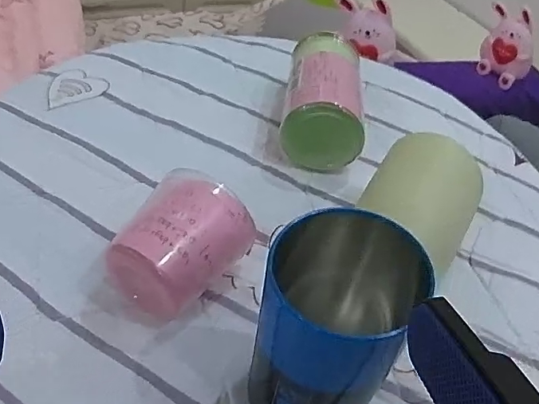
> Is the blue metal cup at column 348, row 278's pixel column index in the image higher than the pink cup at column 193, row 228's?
Yes
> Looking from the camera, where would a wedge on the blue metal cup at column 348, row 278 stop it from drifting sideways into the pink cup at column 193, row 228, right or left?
Left
